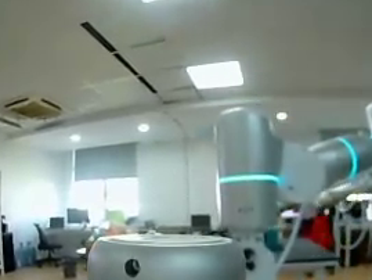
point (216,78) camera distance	140.4 inches.
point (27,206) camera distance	198.6 inches.
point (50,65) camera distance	115.9 inches.
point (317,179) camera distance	16.7 inches.
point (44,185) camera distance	219.6 inches.
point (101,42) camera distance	104.0 inches.
